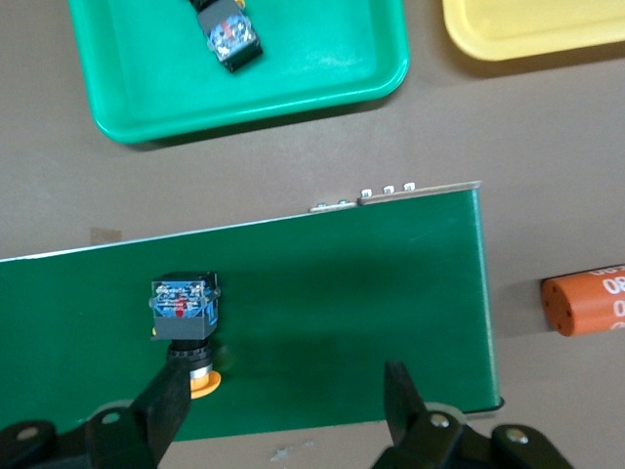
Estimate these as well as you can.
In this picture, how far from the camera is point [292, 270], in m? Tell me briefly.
Around 0.253 metres.
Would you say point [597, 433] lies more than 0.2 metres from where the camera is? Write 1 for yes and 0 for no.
1
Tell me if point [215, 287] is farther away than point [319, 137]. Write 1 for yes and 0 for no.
0
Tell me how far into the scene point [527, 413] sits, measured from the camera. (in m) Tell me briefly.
0.325 metres or so.
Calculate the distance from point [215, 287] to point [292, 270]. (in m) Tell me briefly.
Roughly 0.054 metres.
